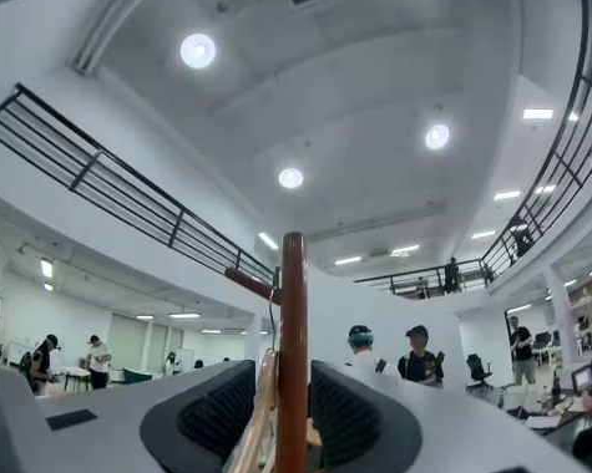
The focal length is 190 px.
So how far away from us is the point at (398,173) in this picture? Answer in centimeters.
About 502.1 centimeters.
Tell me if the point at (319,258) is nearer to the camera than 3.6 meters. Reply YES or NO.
NO.
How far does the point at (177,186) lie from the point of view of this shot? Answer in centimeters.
About 313.1 centimeters.
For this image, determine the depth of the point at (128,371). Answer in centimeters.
About 422.7 centimeters.
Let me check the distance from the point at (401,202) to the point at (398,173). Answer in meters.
About 1.162 meters.
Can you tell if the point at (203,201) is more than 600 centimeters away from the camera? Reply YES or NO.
NO.
